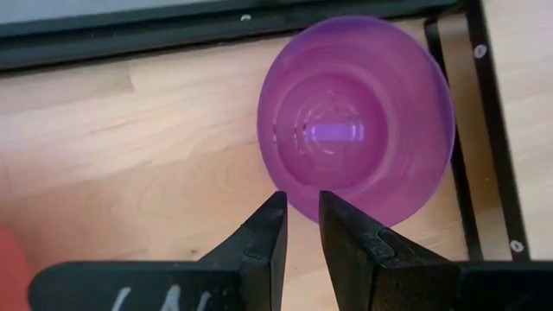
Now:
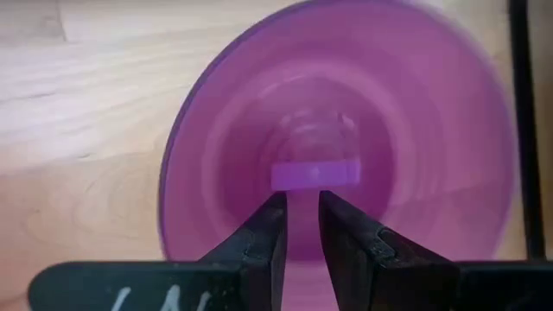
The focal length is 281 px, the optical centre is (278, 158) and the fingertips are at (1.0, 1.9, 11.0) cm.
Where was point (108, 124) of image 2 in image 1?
[162, 141]
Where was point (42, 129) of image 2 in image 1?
[117, 148]
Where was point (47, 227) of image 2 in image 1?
[122, 213]
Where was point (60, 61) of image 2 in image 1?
[129, 104]
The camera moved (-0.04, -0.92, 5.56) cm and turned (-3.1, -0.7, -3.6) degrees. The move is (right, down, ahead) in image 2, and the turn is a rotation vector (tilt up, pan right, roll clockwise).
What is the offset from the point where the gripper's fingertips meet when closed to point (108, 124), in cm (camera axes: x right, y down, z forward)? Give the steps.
Same point in image 1: (162, 141)
Lens distortion: small
Corrected for the turn = (162, 141) rotated by (3.1, 0.7, 3.6) degrees = (167, 119)
Shift in x = 167 - 108 = 59 px
Pixels from centre = 167 - 278 = -111 px
Depth = (focal length · move right - pixels from centre · move ahead) / shift = (281 · (-0.04) - (-111) · 5.56) / 59 = (-11.24 - (-617.16)) / 59 = 605.92 / 59 = 10.3 cm
Right of the camera = (x - centre x) · depth / focal length = (108 - 278) · 10.3 / 281 = -6.2 cm
Down from the camera = (y - centre y) · depth / focal length = (124 - 158) · 10.3 / 281 = -1.2 cm
Offset = (right, down, depth) - fingertips = (-6.2, -1.2, 10.3) - (1.0, 1.9, 11.0) = (-7.2, -3.1, -0.7) cm
Would closing now pinch that exact spot? no
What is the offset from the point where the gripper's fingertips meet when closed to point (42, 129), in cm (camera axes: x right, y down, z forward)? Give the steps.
Same point in image 1: (117, 148)
Lens distortion: small
Corrected for the turn = (117, 148) rotated by (3.1, 0.7, 3.6) degrees = (122, 123)
Shift in x = 122 - 42 = 80 px
Pixels from centre = 122 - 278 = -156 px
Depth = (focal length · move right - pixels from centre · move ahead) / shift = (281 · (-0.04) - (-156) · 5.56) / 80 = (-11.24 - (-867.36)) / 80 = 856.12 / 80 = 10.7 cm
Right of the camera = (x - centre x) · depth / focal length = (42 - 278) · 10.7 / 281 = -9.0 cm
Down from the camera = (y - centre y) · depth / focal length = (129 - 158) · 10.7 / 281 = -1.1 cm
Offset = (right, down, depth) - fingertips = (-9.0, -1.1, 10.7) - (1.0, 1.9, 11.0) = (-10.0, -3.0, -0.3) cm
Would closing now pinch that exact spot? no
